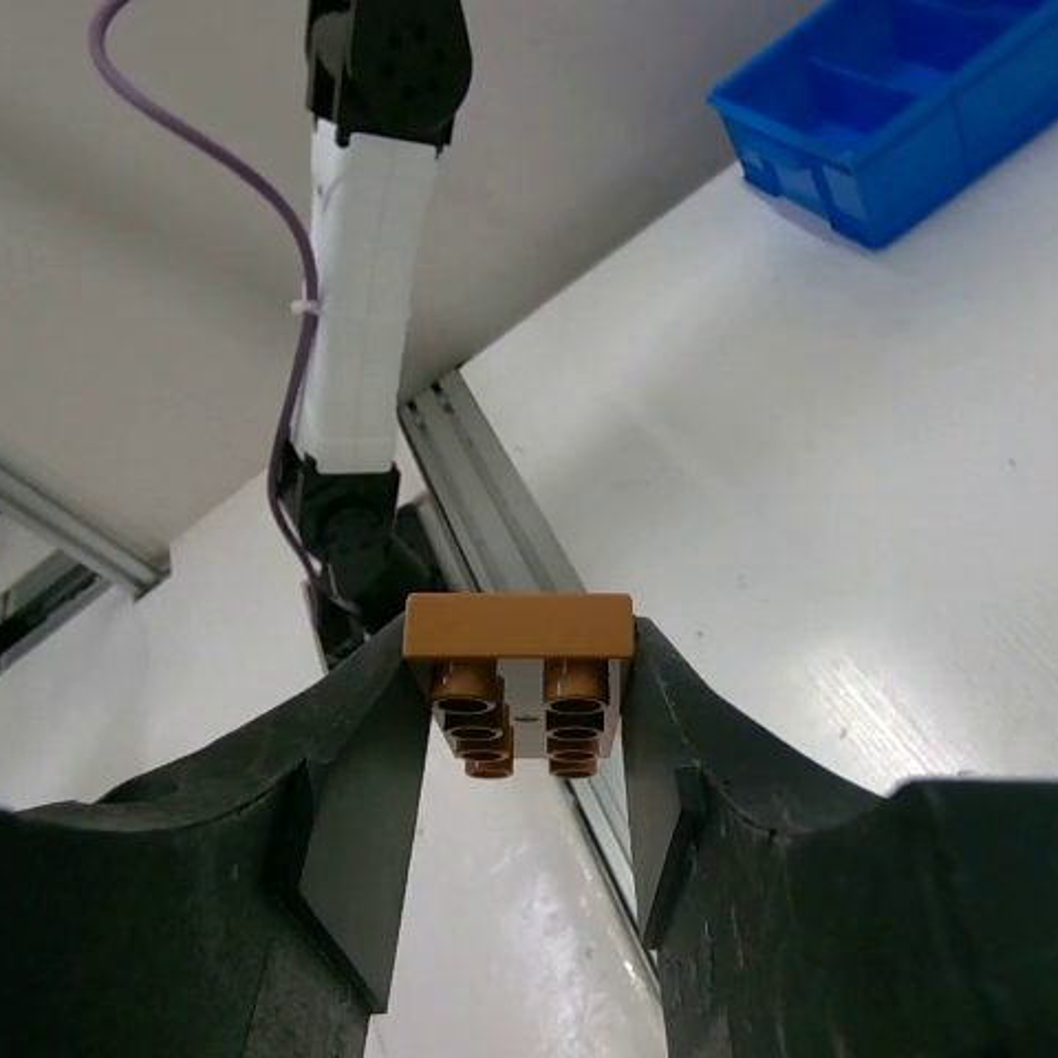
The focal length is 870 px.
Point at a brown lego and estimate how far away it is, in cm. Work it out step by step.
Location: (519, 671)
Opposite edges: (424, 685), (620, 685)
Size in pixels = 620 - 424 = 196 px
True size ~ 2.8 cm
Depth = focal length * true size / size in pixels = 870 * 2.8 / 196 = 12.4 cm
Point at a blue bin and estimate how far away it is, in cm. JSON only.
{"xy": [871, 60], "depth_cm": 72.6}
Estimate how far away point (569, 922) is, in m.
0.437
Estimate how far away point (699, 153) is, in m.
0.822
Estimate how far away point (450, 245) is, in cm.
78.8
